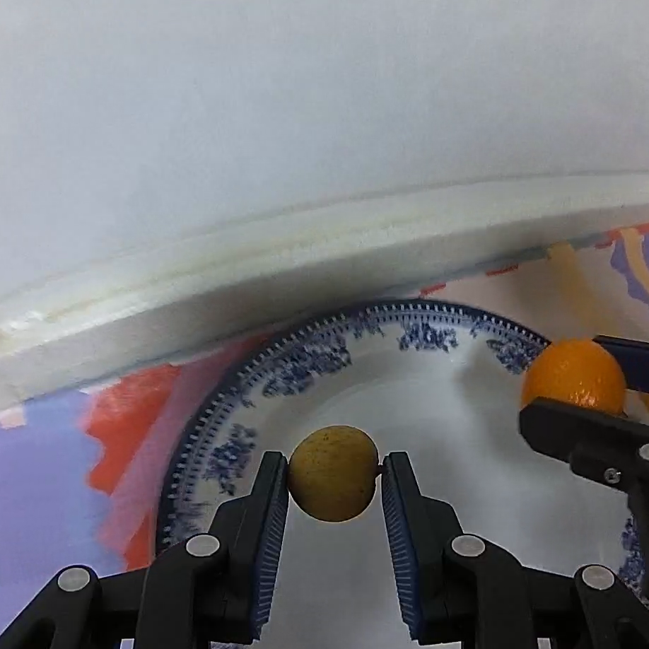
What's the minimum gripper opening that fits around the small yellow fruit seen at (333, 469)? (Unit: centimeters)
2.3
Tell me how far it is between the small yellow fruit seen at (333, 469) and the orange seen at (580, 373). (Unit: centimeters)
8.4
